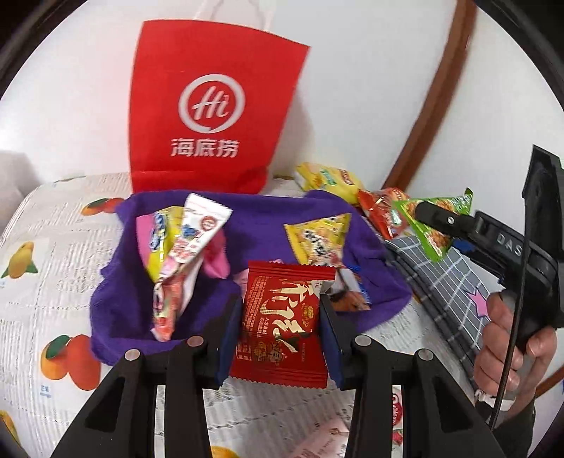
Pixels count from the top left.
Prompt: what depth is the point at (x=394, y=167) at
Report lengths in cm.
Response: 59 cm.

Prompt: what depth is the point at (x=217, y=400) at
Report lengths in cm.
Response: 14 cm.

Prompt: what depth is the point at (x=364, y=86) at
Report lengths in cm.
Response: 37 cm.

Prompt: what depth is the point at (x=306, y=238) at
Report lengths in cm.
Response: 29 cm.

